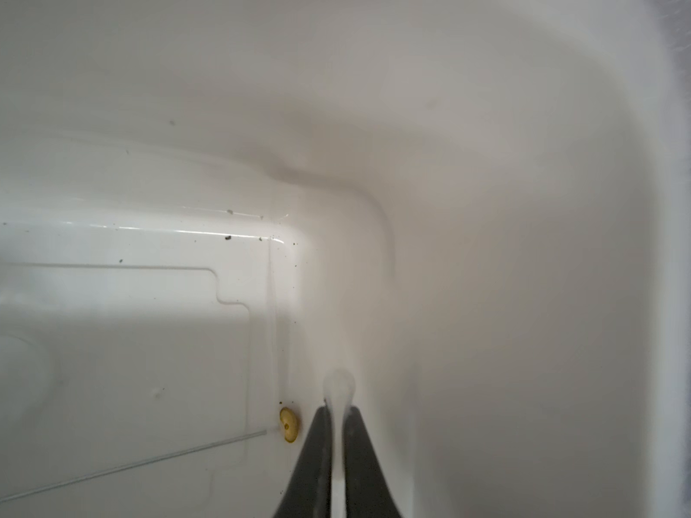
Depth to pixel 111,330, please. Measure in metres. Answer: 0.15 m
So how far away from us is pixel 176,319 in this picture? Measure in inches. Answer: 7 in
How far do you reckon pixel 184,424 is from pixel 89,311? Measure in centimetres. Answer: 8 cm
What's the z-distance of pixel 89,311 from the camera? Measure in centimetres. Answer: 15 cm
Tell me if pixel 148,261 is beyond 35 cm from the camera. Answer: no
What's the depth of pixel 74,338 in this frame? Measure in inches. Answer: 6 in
